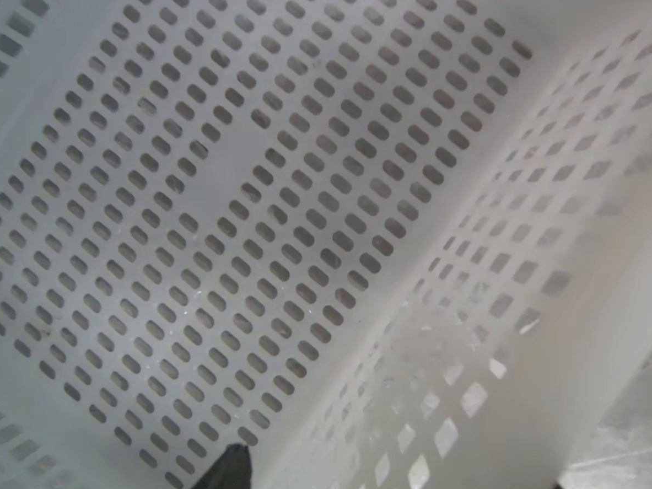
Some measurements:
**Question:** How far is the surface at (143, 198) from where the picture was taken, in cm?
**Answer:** 18.5

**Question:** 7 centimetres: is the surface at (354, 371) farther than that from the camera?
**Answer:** yes

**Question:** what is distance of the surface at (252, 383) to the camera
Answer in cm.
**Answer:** 17.8

